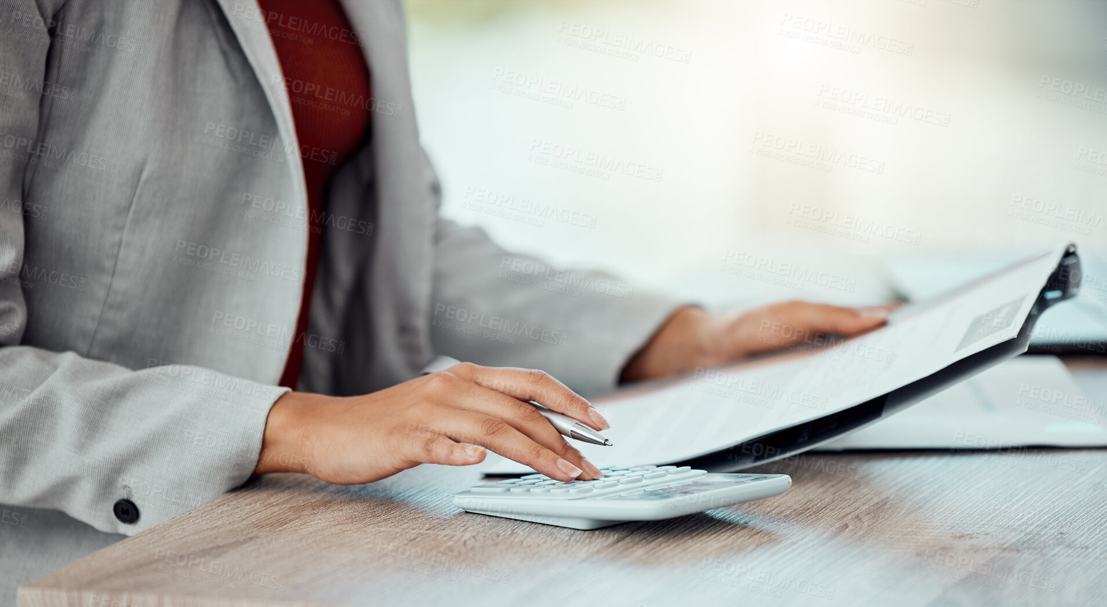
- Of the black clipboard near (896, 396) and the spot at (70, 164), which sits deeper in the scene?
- the spot at (70, 164)
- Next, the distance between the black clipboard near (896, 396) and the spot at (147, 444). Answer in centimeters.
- 39.6cm
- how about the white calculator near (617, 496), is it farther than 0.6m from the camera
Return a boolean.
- false
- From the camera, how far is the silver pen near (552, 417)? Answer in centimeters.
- 51.7cm
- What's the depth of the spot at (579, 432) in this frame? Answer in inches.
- 19.9in
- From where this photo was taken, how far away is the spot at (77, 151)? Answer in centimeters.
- 66.6cm
